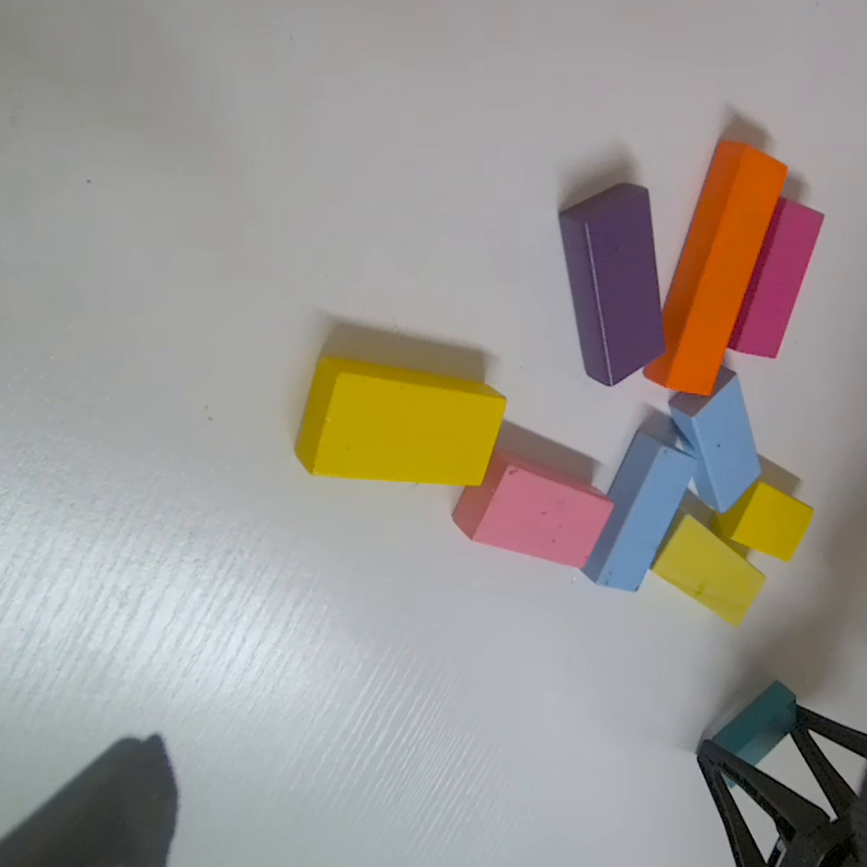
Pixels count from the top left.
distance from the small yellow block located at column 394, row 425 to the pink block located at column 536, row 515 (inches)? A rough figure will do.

Roughly 3 inches.

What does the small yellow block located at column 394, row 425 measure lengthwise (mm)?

60 millimeters, roughly.

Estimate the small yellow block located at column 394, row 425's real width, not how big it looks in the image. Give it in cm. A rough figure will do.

3 centimeters wide.

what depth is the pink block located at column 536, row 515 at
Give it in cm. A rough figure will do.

It's roughly 26 centimeters from the lens.

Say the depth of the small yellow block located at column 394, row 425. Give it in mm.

209 millimeters from the camera.

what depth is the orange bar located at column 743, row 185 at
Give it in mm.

I'd estimate 263 millimeters.

